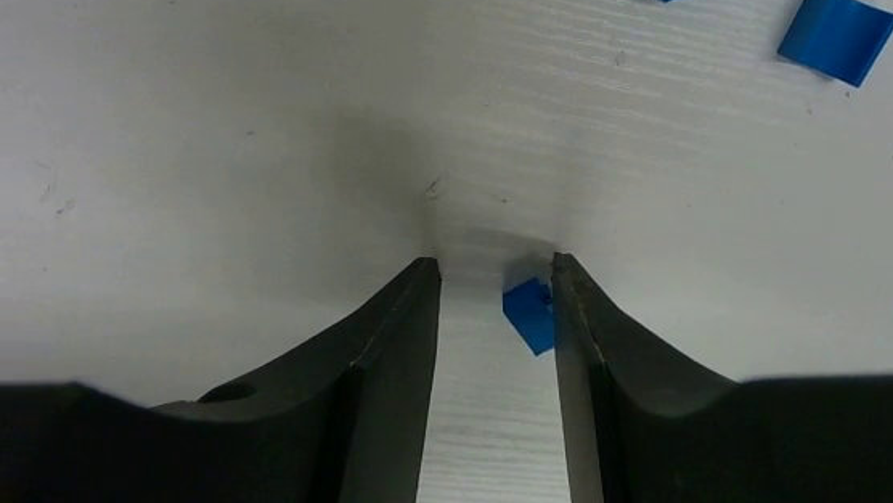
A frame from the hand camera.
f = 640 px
Could you tell me the width of the tiny blue lego seen at (837,36)? Answer in a sentence.
Answer:
I'd say 1.8 centimetres.
